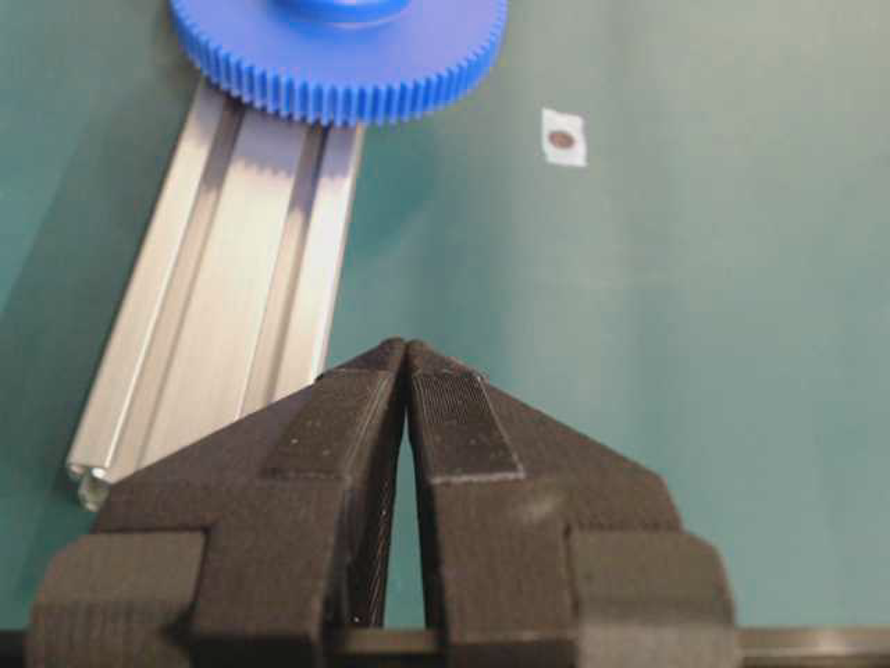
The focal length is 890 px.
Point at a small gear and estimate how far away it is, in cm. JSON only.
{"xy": [316, 61], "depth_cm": 31.6}
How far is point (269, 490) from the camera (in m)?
0.094
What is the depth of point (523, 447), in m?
0.105
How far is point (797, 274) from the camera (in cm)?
36.3
